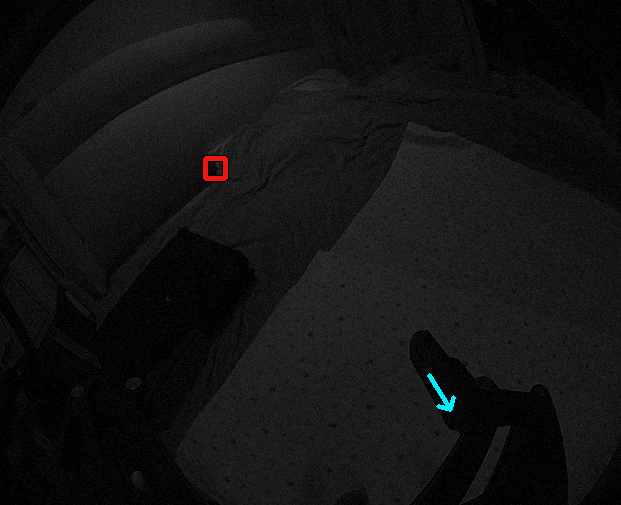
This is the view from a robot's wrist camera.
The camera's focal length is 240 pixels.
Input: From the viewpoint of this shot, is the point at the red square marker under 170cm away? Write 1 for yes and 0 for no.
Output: 1
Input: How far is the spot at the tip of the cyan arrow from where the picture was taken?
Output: 6.9cm
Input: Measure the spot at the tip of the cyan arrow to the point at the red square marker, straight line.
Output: 87.3cm
